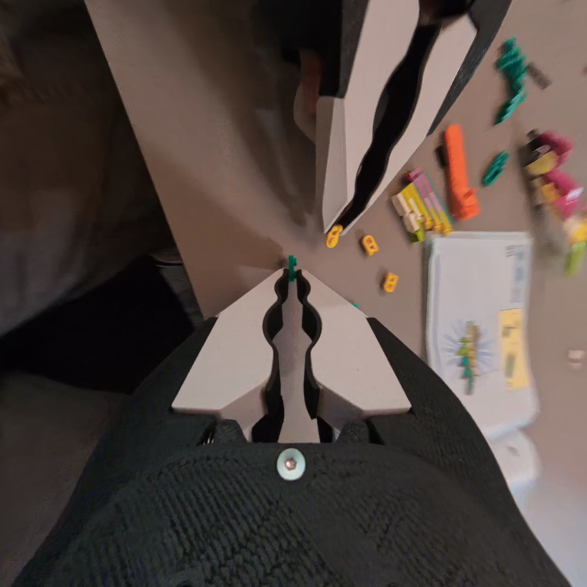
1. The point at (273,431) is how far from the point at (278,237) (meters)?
About 0.127 meters.
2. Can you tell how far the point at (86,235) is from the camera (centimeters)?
It's about 23.4 centimeters away.
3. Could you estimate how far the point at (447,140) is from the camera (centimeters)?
19.0 centimeters or so.
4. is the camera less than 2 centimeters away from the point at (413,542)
No.
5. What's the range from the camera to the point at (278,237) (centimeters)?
15.6 centimeters from the camera.
